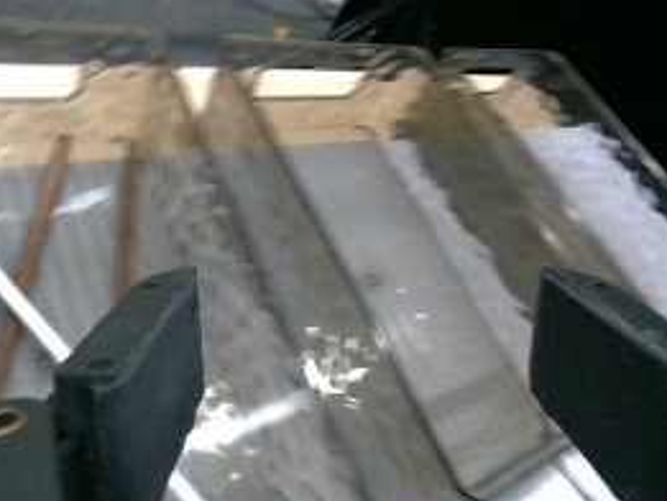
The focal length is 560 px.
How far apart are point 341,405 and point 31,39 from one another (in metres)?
0.221

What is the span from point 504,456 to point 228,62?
0.884 feet

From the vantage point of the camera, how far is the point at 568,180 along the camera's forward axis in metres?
0.508

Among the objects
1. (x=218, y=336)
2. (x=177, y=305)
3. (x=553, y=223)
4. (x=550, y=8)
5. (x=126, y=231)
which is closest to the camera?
(x=177, y=305)

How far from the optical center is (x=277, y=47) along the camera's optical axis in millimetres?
325

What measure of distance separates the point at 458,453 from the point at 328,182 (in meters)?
0.192

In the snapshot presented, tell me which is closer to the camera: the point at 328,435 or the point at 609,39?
the point at 328,435

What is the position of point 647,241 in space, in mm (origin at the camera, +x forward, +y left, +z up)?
(464, -261, 7)

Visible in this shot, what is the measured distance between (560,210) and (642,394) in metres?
0.310

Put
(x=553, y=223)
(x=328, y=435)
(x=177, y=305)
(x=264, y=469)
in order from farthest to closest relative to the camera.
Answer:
(x=553, y=223) → (x=264, y=469) → (x=328, y=435) → (x=177, y=305)

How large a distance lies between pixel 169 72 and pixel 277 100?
100 millimetres

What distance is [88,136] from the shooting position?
308 mm

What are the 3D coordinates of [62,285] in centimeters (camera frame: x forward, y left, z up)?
(26.1, 13.0, -1.7)

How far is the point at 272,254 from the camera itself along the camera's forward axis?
291 millimetres

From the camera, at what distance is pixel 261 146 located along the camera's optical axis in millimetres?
281

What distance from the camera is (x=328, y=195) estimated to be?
1.234ft

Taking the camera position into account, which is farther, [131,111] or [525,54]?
[525,54]

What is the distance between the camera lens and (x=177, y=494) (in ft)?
0.760

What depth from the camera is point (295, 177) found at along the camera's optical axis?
0.263 m

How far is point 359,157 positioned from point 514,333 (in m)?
0.167

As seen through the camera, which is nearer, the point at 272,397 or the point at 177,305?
the point at 177,305

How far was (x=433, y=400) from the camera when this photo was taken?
31.9cm

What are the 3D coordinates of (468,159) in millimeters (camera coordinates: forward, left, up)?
(368, -89, 59)
